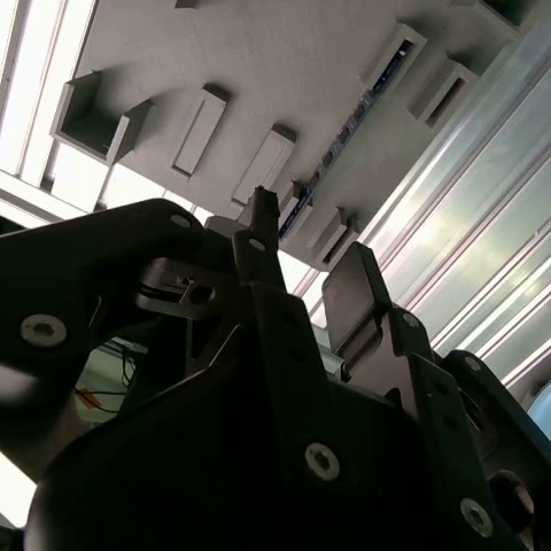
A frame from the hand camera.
What width must the gripper clear to close on the gray block located at column 206, row 111? Use inches.
0.7 inches.
Report the longest visible dimension of the gray block located at column 206, row 111. Use inches.
2.2 inches.
I'd like the distance from the camera to the gray block located at column 206, row 111. Use inches.
10.7 inches.
